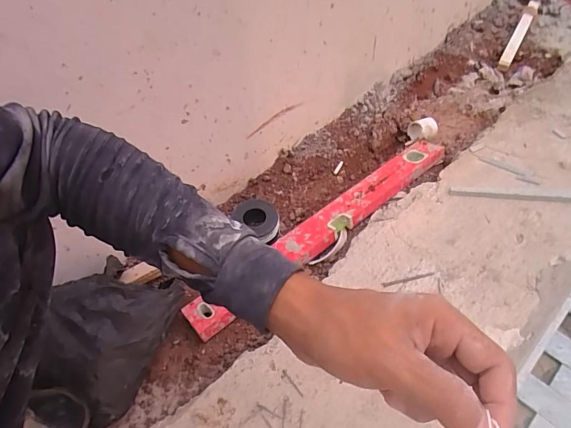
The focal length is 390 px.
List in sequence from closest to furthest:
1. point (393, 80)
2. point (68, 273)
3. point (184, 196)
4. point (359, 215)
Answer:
point (184, 196)
point (68, 273)
point (359, 215)
point (393, 80)

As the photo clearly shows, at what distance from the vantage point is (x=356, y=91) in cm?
86.8

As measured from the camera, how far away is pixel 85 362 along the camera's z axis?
0.478 metres

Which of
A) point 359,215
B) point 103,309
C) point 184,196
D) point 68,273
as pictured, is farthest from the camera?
point 359,215

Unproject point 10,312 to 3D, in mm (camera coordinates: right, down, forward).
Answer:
(-204, 73, 289)

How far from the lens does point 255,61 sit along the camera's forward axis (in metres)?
0.624

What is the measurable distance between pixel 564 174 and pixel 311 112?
1.550 feet

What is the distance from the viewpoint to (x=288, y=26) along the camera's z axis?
0.622 metres

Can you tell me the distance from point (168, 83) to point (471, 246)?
51.4 centimetres

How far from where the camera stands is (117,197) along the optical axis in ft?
0.875

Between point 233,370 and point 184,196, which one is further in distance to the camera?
point 233,370

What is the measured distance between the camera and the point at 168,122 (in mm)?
570

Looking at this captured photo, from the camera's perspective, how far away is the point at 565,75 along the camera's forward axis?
2.885 ft

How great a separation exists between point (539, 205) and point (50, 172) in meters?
0.697

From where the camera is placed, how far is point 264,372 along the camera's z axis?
20.17 inches

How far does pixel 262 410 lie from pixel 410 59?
847mm

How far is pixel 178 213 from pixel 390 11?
0.723m

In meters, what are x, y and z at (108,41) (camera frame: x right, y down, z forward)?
(-0.207, -0.202, 0.455)

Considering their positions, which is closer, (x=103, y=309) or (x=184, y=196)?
(x=184, y=196)

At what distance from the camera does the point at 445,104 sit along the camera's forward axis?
0.922 metres

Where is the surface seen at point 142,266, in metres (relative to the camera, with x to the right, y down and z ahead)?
(-0.228, 0.084, 0.621)

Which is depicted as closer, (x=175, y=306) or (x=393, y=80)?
(x=175, y=306)

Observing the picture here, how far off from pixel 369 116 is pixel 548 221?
409mm
